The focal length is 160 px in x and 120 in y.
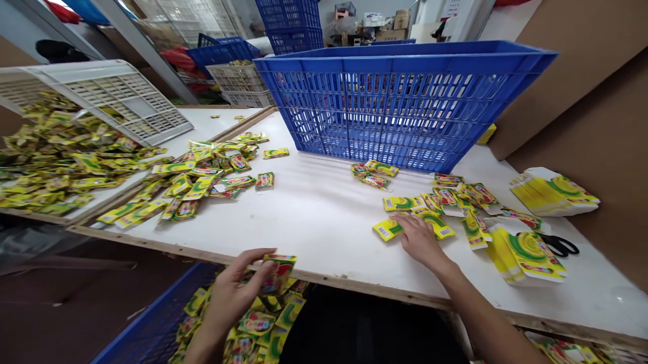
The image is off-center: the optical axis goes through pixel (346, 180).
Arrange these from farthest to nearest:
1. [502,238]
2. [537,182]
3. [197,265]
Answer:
[197,265], [537,182], [502,238]

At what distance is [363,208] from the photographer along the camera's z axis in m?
0.482

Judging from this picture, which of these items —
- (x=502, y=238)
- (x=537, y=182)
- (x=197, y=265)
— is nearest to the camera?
(x=502, y=238)

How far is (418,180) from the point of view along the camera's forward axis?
1.879 feet

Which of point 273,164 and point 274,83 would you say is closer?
point 274,83

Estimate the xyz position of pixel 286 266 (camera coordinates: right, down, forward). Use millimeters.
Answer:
(-108, 205, 290)

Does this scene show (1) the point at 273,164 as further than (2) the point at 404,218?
Yes

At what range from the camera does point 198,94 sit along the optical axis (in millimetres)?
2389

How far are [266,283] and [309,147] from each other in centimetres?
60.9

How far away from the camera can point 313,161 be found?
68.8 centimetres

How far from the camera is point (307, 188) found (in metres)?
0.564

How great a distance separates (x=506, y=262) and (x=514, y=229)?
0.101 metres

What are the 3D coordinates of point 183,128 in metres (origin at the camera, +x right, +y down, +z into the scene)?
(-0.924, -0.391, 0.915)

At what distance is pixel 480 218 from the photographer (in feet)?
1.312

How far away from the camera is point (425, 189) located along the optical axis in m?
0.538

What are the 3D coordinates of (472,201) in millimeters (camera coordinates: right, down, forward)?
(371, 81, 474)

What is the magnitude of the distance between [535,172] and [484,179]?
0.130m

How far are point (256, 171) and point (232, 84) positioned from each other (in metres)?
1.948

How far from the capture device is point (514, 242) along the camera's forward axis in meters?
0.341

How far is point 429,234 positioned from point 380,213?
0.155 m

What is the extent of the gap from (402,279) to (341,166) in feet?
1.626

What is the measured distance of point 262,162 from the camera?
2.335 ft

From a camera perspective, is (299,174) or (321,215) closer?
(321,215)
